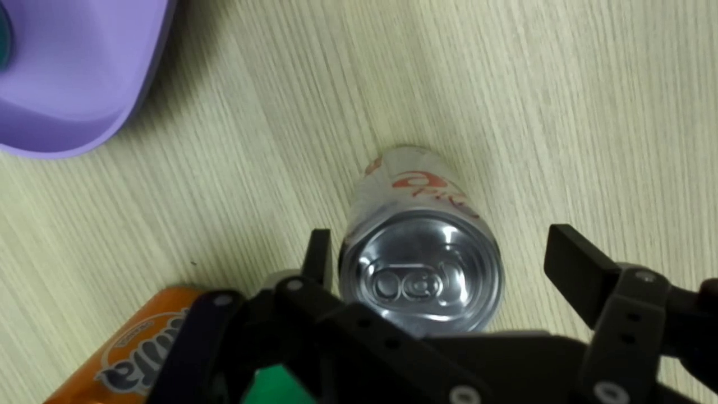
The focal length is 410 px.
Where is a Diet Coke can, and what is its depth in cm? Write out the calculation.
Pixel: (418, 246)
Edge pixels: (347, 224), (501, 261)
Size in the image = sqrt((501 - 347)^2 + (261 - 224)^2) = 158 px
True size: about 5.4 cm
Distance from the camera = focal length * true size / size in the image = 410 * 5.4 / 158 = 14.0 cm
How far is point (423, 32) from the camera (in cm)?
21.2
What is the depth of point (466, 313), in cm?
13.4
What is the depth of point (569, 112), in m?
0.217
